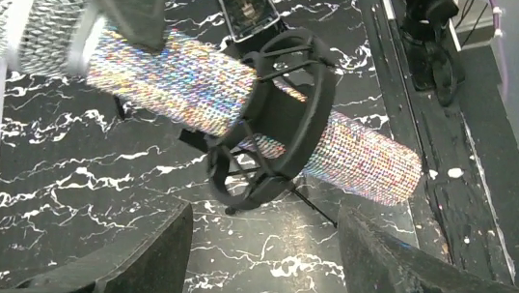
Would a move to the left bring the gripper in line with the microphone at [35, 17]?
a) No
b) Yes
b)
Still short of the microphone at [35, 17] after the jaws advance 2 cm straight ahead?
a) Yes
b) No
a)
